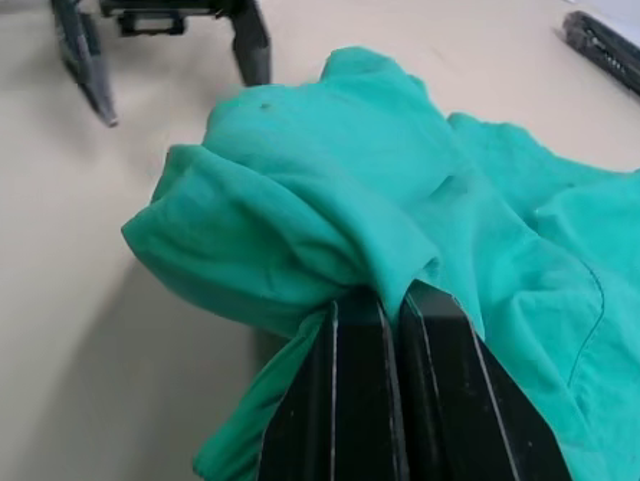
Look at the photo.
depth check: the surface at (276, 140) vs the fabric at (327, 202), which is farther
The surface at (276, 140).
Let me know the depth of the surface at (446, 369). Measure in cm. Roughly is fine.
7 cm.
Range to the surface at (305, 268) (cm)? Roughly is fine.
10 cm.
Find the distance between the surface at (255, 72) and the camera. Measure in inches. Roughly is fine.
12 in.
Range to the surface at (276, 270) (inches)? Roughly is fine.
4 in.
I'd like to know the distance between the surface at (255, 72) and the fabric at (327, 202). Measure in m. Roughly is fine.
0.23 m.
